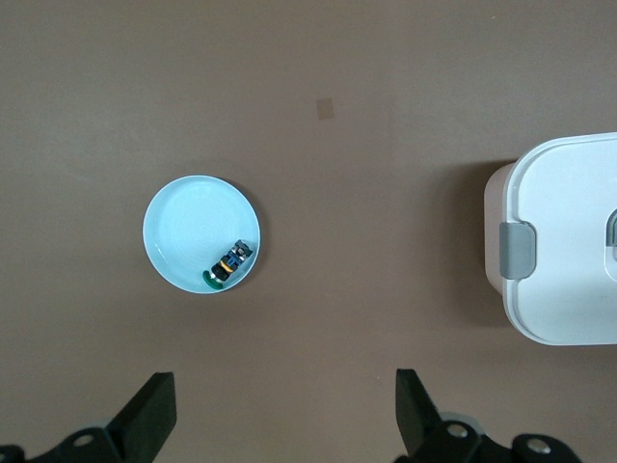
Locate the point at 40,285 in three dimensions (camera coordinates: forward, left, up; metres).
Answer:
(0.628, 0.461, -0.084)

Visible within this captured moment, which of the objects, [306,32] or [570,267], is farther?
[306,32]

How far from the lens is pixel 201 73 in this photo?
1.830ft

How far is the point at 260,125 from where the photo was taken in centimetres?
56.3

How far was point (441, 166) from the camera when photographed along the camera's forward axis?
21.83 inches

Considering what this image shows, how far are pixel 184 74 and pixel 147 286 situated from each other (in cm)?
34.2

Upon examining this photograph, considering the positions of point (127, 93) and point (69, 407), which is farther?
point (69, 407)

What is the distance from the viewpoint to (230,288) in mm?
605

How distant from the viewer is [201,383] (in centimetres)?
63.5

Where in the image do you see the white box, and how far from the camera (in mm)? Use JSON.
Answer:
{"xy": [564, 252], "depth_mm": 406}

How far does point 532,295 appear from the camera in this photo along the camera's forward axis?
0.42m

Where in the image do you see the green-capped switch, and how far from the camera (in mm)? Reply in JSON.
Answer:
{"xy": [228, 263], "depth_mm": 559}

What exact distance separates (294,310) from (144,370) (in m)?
0.29

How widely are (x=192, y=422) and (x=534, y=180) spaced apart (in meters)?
0.64

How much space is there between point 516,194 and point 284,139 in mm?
324

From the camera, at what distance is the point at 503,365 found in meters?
0.59

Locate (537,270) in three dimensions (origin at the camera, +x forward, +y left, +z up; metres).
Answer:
(0.412, -0.251, -0.039)

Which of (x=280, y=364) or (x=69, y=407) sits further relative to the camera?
(x=69, y=407)

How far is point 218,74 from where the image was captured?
55.6 centimetres
